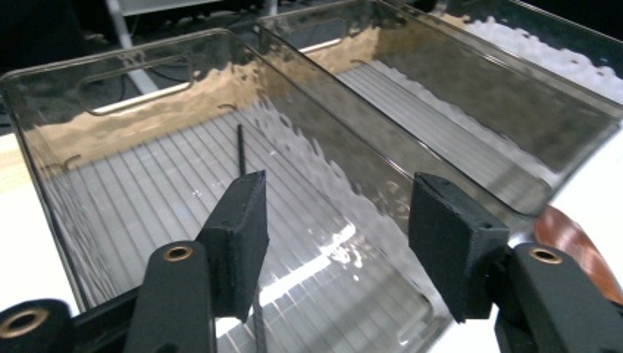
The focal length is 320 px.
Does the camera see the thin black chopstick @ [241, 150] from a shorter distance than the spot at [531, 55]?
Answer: Yes.
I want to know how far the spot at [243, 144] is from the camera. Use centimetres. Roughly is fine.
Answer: 28 cm.
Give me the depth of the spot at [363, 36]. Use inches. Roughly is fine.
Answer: 15 in.
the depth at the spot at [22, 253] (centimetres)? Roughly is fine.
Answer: 20 cm.
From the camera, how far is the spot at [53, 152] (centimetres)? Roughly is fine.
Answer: 23 cm.
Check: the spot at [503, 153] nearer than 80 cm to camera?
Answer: Yes.
